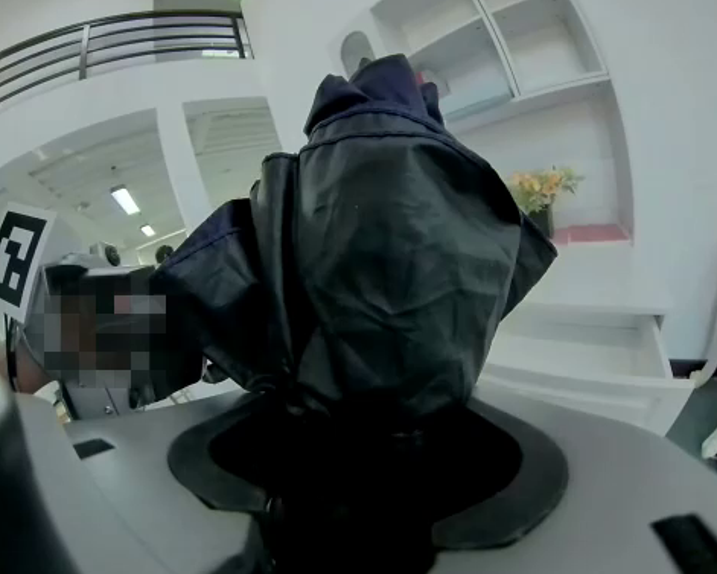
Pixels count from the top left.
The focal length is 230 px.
If I drew a straight line from pixel (219, 151) to the crumpled black cloth seen at (388, 258), how long would it be?
a) 335.6 cm
b) 196.3 cm

a

How far apart are pixel (448, 299) and pixel (376, 283) in real space, point to point?
a) 2.4 cm
b) 4.2 cm

a

From the camera, how far is pixel (219, 151)?
a) 165.3 cm
b) 238.4 cm

b

Is the distance from the camera to the crumpled black cloth seen at (388, 258) smaller than the distance from the camera to pixel (293, 121)?
a) No
b) Yes

b

